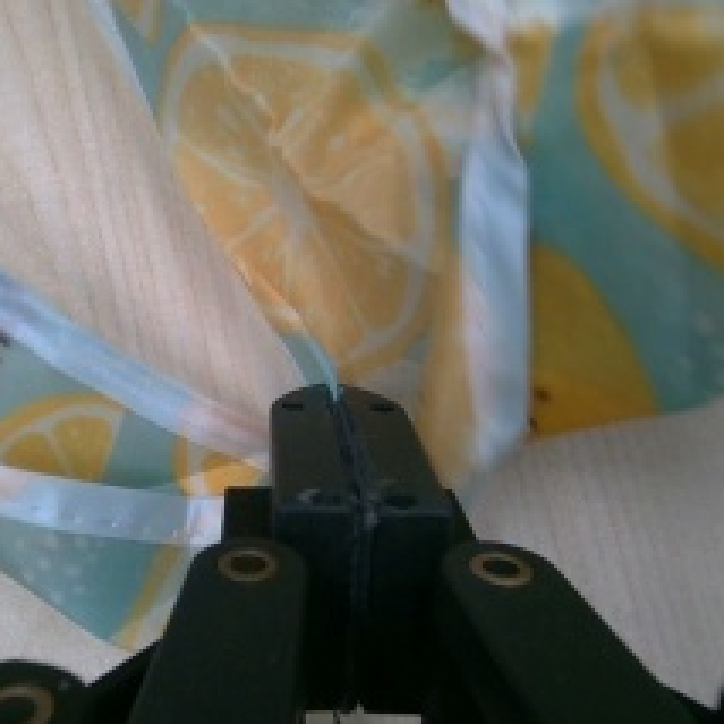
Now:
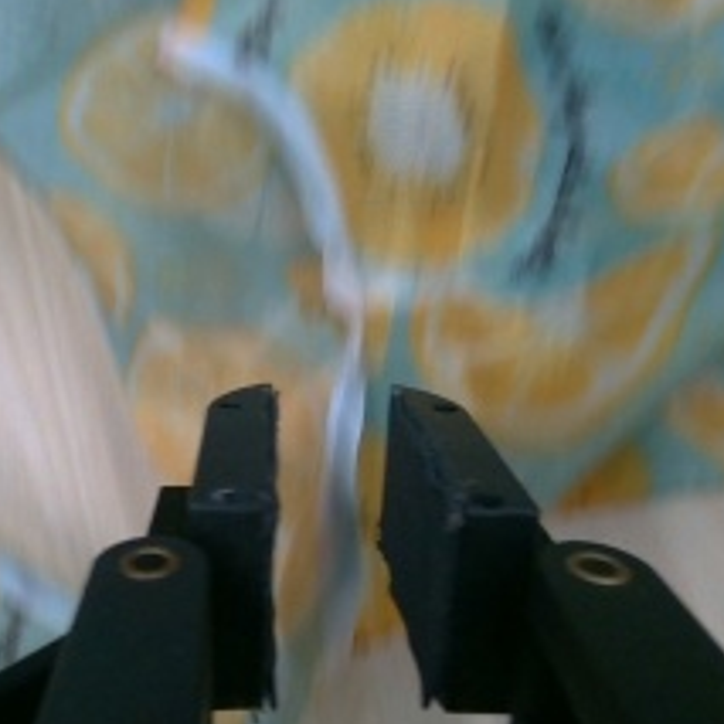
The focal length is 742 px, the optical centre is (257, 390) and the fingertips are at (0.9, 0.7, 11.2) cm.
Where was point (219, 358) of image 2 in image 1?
[289, 68]
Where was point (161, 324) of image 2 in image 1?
[205, 23]
